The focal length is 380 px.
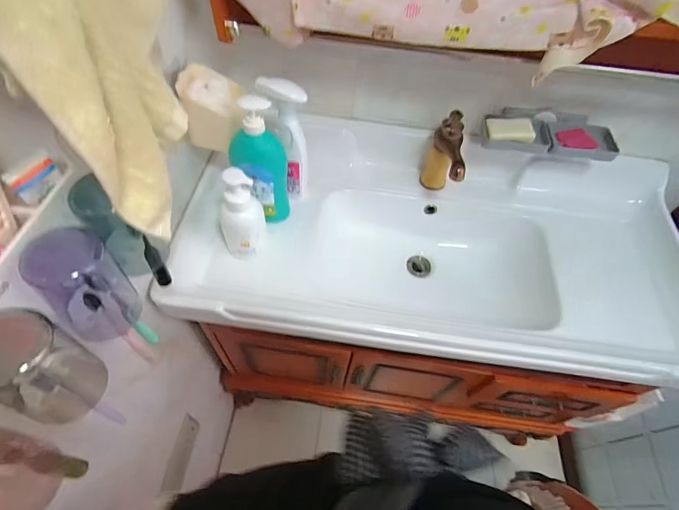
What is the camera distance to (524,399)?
0.90 m

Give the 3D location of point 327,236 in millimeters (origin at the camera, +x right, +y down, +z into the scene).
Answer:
(-29, -46, 924)

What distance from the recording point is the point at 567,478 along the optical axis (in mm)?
1298

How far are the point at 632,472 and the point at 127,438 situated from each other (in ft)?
4.14

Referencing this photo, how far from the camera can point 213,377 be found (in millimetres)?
1058

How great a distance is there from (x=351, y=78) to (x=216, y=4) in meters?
0.34

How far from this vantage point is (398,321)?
0.95m

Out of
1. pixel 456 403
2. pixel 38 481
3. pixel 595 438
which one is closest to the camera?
pixel 38 481

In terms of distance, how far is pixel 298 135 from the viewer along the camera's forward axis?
0.72 metres

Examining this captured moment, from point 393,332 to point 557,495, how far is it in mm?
612

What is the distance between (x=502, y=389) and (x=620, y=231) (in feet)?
1.54

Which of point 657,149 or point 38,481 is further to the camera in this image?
point 657,149

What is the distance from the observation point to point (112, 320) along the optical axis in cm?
41.4

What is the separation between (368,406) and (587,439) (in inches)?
28.26

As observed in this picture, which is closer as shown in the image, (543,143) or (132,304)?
(132,304)

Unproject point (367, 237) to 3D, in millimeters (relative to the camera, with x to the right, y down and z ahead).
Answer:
(69, -43, 942)

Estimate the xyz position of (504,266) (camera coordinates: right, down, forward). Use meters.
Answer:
(0.369, 0.026, 0.843)

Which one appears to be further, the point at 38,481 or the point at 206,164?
the point at 206,164

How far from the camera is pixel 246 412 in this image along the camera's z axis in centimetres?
129.6

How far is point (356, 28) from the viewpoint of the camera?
582 millimetres

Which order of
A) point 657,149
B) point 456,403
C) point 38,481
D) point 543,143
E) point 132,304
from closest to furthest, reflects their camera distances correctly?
point 38,481
point 132,304
point 543,143
point 657,149
point 456,403

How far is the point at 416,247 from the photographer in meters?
0.94

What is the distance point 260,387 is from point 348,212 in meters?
0.64
